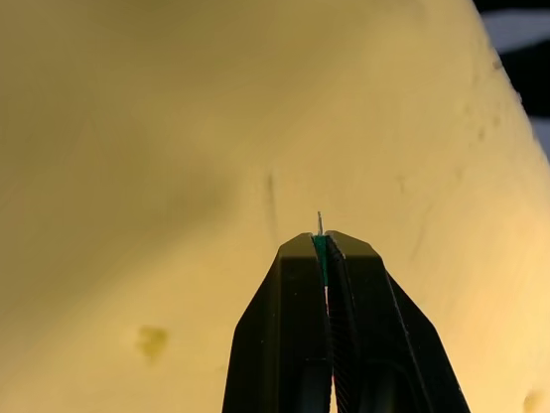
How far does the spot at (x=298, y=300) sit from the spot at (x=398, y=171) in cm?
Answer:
10.1 centimeters.
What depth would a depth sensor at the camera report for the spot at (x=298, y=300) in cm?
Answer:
6.7 centimeters.
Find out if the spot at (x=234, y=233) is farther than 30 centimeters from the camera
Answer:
No.
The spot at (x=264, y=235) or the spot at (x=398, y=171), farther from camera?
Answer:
The spot at (x=398, y=171).
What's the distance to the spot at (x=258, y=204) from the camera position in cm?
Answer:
12.2 centimeters.
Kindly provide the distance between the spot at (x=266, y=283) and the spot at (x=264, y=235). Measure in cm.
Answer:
5.1 centimeters.
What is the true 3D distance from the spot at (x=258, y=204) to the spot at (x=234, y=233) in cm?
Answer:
1.2 centimeters.
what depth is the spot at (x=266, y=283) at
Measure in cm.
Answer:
7.4 centimeters.
